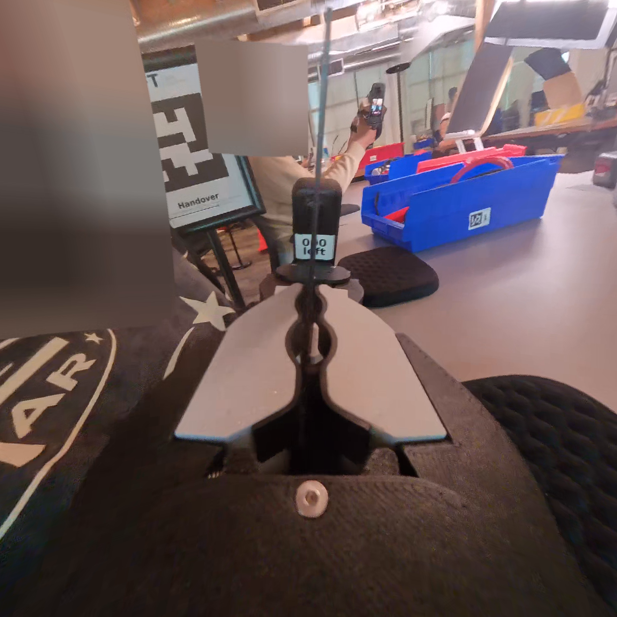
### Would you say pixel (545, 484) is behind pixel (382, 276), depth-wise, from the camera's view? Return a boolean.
false

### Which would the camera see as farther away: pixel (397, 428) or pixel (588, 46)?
pixel (588, 46)

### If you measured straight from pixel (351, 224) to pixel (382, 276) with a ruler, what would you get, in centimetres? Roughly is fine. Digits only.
42

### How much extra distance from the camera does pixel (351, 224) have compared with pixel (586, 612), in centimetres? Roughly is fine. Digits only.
74

